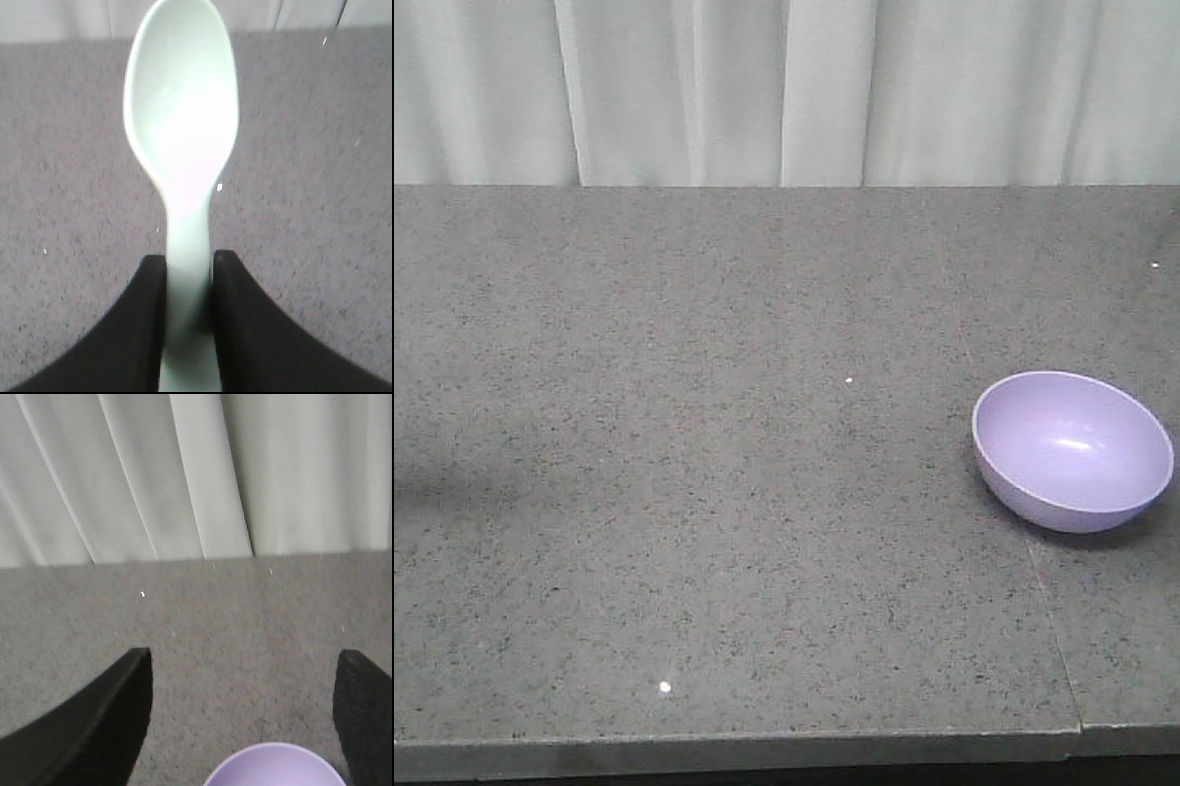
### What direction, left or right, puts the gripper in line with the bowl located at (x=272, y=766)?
right

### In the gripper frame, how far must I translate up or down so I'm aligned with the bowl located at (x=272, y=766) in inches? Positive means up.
-9.1

